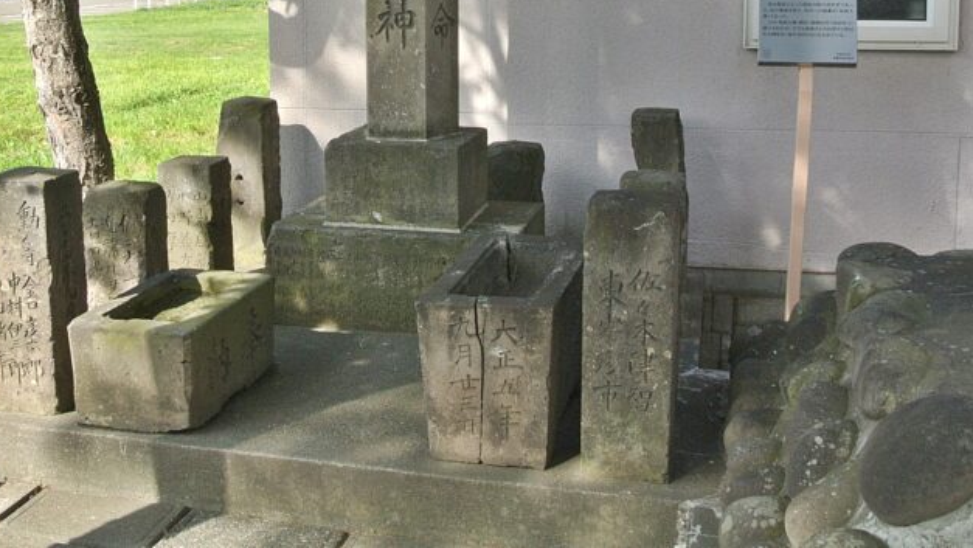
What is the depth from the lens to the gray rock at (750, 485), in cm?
326.0
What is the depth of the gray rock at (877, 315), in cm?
333.8
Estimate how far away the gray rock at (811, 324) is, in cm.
386.3
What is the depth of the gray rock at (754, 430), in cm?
364.8
